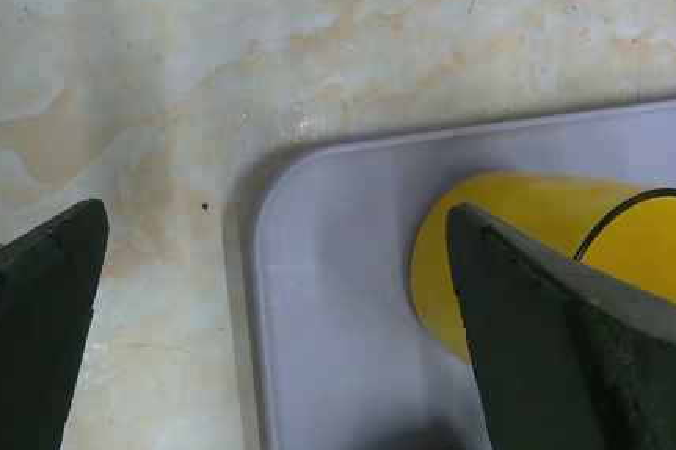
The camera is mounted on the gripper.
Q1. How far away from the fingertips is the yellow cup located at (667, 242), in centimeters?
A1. 15.9 cm

